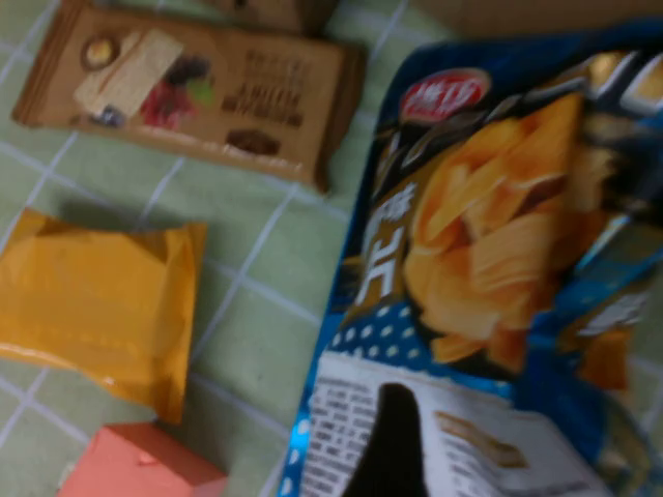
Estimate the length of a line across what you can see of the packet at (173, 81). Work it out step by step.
Actual size ≈ 13.6 cm
Endpoints: (40, 52), (348, 121)
Size in pixels = √((348 − 40)² + (121 − 52)²) = 316 px
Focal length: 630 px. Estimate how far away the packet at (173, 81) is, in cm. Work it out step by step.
Depth = focal length × actual size / size in pixels = 630 × 13.6 / 316 = 27.1 cm
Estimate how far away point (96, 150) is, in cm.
27.7
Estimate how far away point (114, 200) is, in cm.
26.9
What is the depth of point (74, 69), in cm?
26.4
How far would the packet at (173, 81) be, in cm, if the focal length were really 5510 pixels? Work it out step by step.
Depth = focal length × actual size / size in pixels = 5510 × 13.6 / 316 = 237.1 cm
